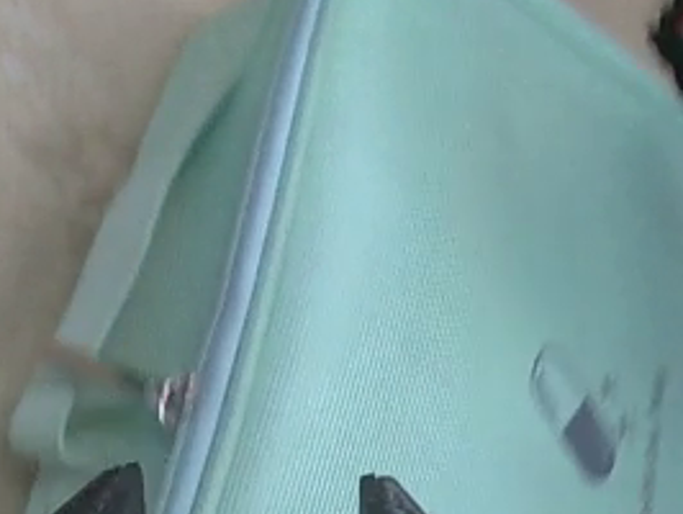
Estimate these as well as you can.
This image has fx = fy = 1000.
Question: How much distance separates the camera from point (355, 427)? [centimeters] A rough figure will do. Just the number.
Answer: 23

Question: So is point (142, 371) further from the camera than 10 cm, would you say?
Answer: yes

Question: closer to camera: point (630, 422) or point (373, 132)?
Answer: point (373, 132)

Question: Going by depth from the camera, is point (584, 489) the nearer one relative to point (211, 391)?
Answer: no

